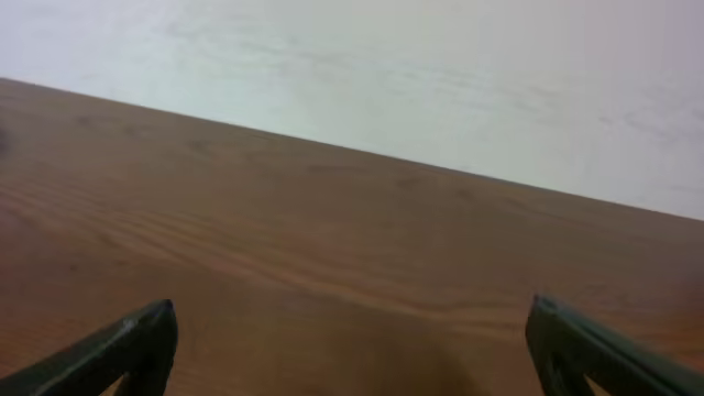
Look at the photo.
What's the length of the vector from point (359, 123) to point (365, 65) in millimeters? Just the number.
92
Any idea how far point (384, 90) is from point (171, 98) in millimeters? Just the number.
375
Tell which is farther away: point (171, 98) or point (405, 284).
point (171, 98)
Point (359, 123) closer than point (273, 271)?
No.
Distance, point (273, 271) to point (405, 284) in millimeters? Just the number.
128
